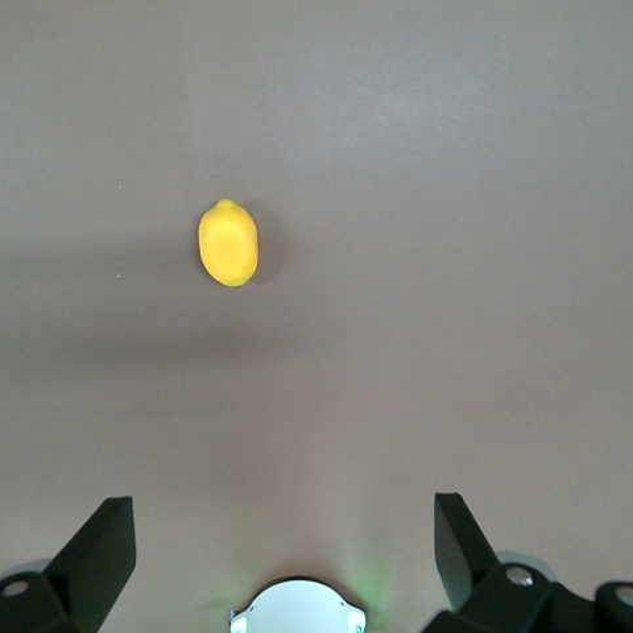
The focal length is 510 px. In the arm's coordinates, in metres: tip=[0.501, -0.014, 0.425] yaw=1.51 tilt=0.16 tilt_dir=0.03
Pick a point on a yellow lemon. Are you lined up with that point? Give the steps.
Yellow lemon: at (228, 247)
Where the gripper would land: (299, 269)
Gap right in the image ≈ -0.069 m
Gap up in the image ≈ 0.033 m
Image right, in the arm's axes = (cos(yaw), sin(yaw)) = (cos(1.51), sin(1.51)) = (0.061, 0.998)
Image up, in the arm's axes = (-sin(yaw), cos(yaw)) = (-0.998, 0.061)
Move = gap right × image right + gap up × image up = -0.069 × (0.061, 0.998) + 0.033 × (-0.998, 0.061) = (-0.037, -0.067) m
New position = tip + move = (0.501, -0.014) + (-0.037, -0.067) = (0.464, -0.081) m
Distance to move = √((-0.037)² + (-0.067)²) = 0.077 m
Lined up (within 0.02 m)? 0.077 ≥ 0.02, so no
